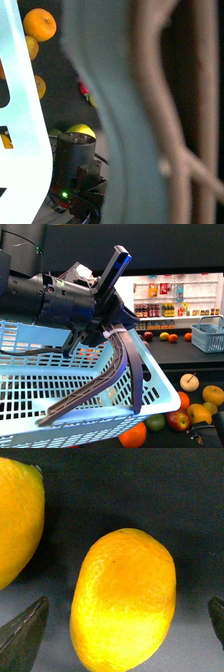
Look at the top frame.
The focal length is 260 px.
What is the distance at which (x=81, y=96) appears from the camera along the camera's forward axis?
81.1 cm

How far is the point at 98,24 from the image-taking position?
0.067m

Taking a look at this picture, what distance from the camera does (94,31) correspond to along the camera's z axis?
2.68 inches

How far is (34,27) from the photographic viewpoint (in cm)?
67.3

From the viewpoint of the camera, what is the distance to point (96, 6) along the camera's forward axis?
2.62 inches

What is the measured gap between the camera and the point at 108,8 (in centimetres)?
6.5
